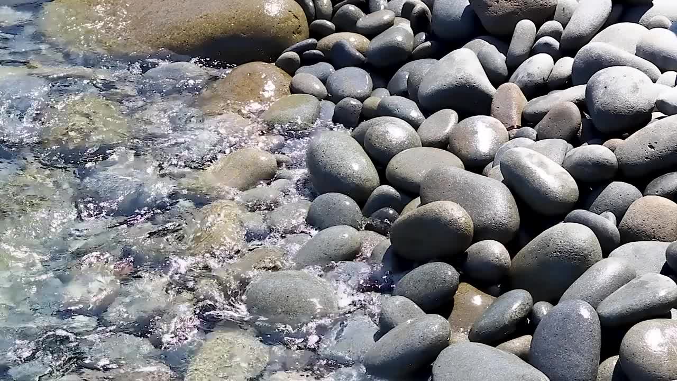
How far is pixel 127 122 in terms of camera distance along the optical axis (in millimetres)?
6402

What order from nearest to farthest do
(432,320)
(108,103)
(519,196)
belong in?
1. (432,320)
2. (519,196)
3. (108,103)

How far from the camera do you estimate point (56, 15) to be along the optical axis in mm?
8062

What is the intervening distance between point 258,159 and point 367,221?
1170mm

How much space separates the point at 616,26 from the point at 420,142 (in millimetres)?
1903

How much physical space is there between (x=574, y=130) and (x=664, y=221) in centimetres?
107

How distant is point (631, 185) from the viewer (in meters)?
4.30

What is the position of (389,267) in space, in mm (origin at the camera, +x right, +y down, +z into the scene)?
(321, 489, 4488)

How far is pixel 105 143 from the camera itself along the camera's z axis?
6.03 metres

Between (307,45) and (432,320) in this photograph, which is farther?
(307,45)

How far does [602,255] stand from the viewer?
3971mm

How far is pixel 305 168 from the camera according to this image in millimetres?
5785

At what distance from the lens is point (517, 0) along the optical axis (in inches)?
242

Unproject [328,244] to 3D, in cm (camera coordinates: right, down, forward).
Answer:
(-7, 35, 460)

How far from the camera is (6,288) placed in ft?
14.3

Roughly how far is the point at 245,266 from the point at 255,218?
0.60 meters

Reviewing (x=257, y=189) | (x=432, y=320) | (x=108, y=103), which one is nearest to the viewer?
(x=432, y=320)

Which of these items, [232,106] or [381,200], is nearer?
[381,200]

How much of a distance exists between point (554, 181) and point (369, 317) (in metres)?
1.38

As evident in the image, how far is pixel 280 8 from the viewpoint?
7.59m

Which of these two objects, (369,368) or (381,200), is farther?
(381,200)

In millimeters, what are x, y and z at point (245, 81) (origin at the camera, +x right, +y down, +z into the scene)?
(-921, -1077, 6961)

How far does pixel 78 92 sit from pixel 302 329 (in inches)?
156
